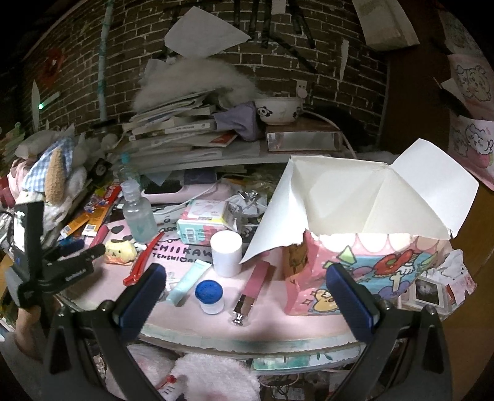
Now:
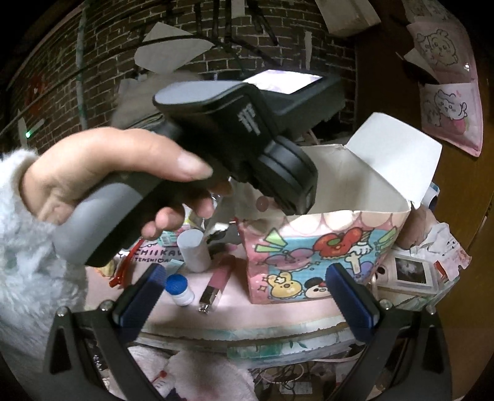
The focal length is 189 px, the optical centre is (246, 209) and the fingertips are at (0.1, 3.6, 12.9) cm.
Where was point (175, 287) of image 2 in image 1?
[209, 294]
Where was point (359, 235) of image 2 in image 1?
[409, 257]
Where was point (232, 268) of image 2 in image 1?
[265, 276]
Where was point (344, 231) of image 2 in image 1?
[401, 252]
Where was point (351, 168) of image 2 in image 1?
[393, 189]
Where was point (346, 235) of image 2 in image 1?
[401, 256]
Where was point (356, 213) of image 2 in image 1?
[414, 237]
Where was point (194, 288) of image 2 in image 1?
[225, 296]
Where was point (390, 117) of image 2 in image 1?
[435, 147]
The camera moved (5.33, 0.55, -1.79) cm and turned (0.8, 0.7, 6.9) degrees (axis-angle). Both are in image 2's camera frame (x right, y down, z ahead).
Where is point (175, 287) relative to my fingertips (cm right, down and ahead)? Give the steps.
Same point in image 1: (209, 294)
Lens distortion: too large to triangulate
Depth by eye ≈ 20.2 cm
Right of the camera ≈ -8.6 cm
Down from the camera ≈ 9.4 cm
From the fingertips = (right, down, depth) - fingertips = (-8.6, 9.4, 20.2) - (0.1, 3.6, 12.9) = (-8.7, 5.8, 7.3) cm
Would closing now pinch that exact spot? no
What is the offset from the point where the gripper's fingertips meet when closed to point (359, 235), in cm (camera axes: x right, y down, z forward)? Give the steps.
Same point in image 1: (409, 257)
Lens distortion: too large to triangulate
Depth by eye ≈ 13.8 cm
Right of the camera ≈ 9.5 cm
Down from the camera ≈ 2.3 cm
From the fingertips = (right, down, depth) - fingertips = (9.5, 2.3, 13.8) - (0.1, 3.6, 12.9) = (9.4, -1.3, 0.9) cm
Would closing now pinch that exact spot? no
